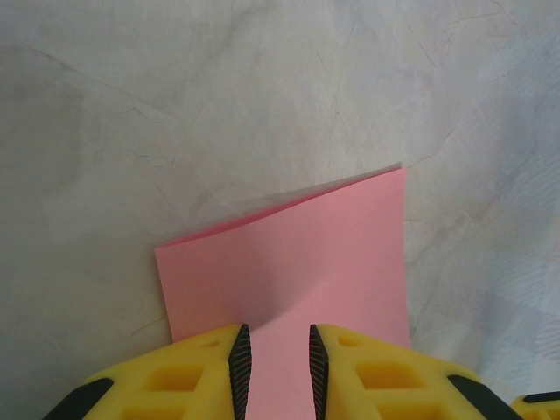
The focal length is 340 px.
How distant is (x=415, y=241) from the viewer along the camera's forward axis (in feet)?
0.459

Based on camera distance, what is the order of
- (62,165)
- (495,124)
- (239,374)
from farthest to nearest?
1. (495,124)
2. (239,374)
3. (62,165)

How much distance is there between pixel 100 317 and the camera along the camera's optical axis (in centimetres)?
6.9

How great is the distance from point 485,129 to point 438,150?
1.74 inches

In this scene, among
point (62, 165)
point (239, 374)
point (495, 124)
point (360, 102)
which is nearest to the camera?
point (62, 165)

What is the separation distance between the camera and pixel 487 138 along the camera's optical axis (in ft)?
0.548

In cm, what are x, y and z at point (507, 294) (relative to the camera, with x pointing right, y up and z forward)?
(15.4, -5.5, 22.5)

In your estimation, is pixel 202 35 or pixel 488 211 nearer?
pixel 202 35

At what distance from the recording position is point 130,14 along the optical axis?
0.063 meters

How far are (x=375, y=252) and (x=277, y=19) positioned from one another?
8.2 centimetres

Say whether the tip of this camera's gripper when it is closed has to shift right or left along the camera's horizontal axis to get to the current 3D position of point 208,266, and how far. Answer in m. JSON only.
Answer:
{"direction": "left", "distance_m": 0.017}

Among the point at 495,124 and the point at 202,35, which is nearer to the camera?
the point at 202,35

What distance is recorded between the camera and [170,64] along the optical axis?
0.069 metres

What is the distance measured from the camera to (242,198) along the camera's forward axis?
0.085 m

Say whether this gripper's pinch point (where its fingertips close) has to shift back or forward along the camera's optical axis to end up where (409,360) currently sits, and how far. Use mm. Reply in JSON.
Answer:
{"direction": "back", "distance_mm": 23}

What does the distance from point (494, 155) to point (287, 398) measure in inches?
6.14

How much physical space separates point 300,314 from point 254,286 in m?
0.022

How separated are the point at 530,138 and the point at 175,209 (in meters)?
0.223

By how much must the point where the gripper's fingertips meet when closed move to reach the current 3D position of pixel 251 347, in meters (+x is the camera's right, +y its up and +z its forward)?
(-0.007, -0.003, 0.002)

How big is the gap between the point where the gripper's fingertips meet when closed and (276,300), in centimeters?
1.1

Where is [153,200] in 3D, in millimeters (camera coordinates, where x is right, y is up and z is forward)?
(-25, 2, 72)

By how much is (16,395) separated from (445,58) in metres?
0.162

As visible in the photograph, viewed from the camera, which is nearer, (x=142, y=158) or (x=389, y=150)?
(x=142, y=158)

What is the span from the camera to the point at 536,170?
0.725ft

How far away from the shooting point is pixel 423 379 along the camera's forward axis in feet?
0.206

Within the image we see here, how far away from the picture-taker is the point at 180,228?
0.077 m

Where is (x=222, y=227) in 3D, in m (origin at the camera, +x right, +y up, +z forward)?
(-0.013, -0.004, 0.083)
